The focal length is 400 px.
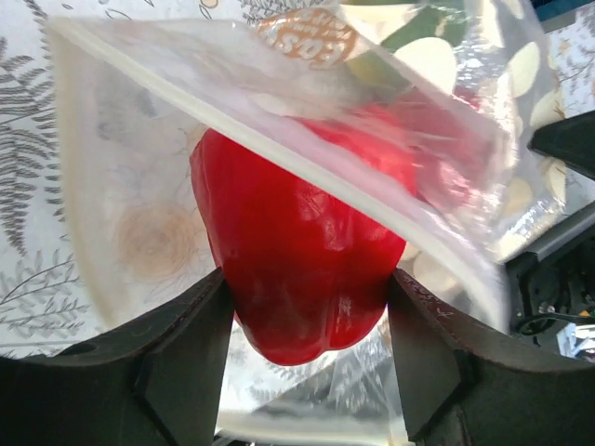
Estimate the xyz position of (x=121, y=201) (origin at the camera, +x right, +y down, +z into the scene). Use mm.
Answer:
(-85, -10, 196)

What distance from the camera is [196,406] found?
0.321 ft

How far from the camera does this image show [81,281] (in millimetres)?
190

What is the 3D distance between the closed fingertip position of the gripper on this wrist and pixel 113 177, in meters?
0.111

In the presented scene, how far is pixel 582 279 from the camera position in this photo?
35.9 centimetres

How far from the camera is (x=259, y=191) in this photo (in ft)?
0.370

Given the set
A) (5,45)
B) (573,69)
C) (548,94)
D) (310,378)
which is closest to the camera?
(5,45)

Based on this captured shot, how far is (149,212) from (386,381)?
0.194 meters

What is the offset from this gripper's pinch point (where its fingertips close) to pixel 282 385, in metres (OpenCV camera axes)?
(-0.014, 0.078, 0.092)

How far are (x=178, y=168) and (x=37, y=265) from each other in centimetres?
7.7

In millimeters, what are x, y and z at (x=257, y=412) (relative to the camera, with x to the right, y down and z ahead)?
(-23, 111, 234)

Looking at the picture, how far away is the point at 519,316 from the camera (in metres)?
0.338

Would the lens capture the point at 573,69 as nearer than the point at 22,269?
No

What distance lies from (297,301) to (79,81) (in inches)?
5.76

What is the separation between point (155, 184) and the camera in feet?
0.666

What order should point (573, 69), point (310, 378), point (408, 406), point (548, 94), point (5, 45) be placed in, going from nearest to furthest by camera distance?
point (408, 406), point (5, 45), point (548, 94), point (310, 378), point (573, 69)

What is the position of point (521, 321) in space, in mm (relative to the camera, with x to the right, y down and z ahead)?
(196, 87, 338)

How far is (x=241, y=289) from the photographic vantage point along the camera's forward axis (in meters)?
0.129

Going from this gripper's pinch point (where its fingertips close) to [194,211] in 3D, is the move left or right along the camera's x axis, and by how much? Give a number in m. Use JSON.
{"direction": "left", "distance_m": 0.058}

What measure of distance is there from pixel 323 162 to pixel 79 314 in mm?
149

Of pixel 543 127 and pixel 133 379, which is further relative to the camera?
pixel 543 127

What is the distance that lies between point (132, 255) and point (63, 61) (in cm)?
9.3

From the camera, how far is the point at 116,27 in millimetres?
190

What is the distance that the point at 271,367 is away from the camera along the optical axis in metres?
0.237

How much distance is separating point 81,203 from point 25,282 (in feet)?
0.136

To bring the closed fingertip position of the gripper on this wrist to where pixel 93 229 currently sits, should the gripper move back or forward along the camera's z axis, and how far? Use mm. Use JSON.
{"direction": "forward", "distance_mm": 42}
